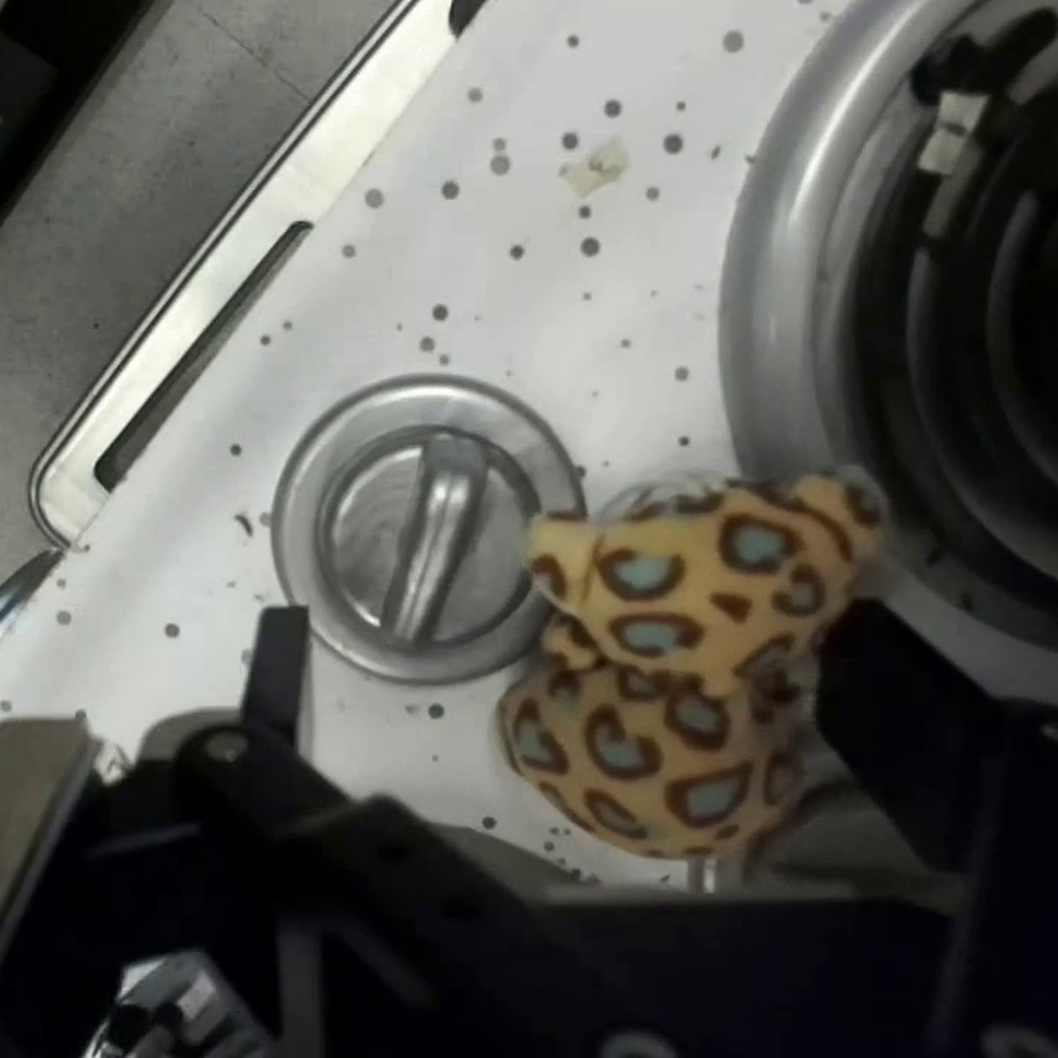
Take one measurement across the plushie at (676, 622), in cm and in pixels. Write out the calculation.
Physical size ≈ 5.7 cm
Opposite edges: (602, 840), (724, 484)
Size in the image = √((724 - 602)² + (840 - 484)²) = 376 px
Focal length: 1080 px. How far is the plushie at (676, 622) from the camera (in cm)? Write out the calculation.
Distance = focal length · physical size / size in the image = 1080 · 5.7 / 376 = 16.4 cm
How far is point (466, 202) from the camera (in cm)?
17.7
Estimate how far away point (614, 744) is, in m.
0.157
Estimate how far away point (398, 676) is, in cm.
19.0
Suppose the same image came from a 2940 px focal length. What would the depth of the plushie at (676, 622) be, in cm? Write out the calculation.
Distance = focal length · physical size / size in the image = 2940 · 5.7 / 376 = 44.6 cm
